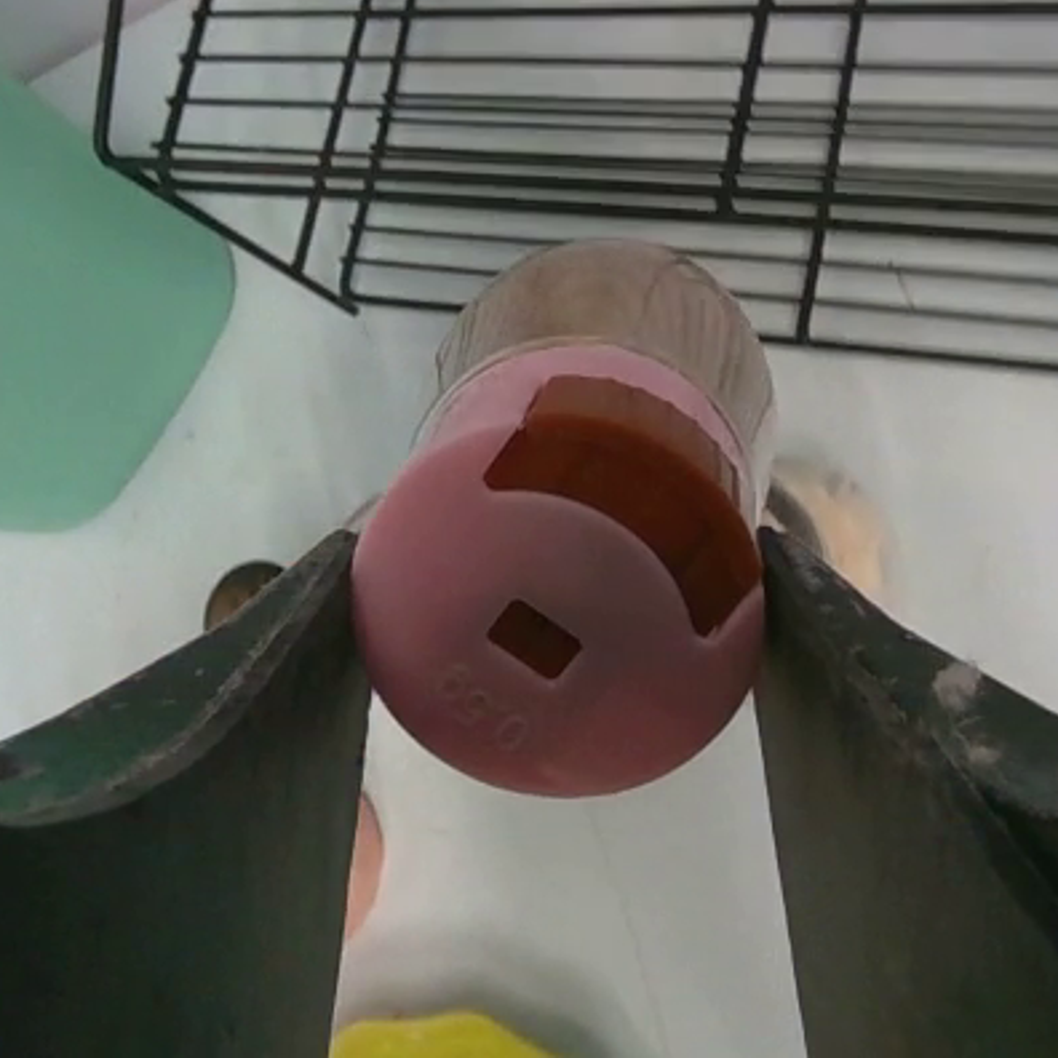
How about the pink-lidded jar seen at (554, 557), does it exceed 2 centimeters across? Yes.
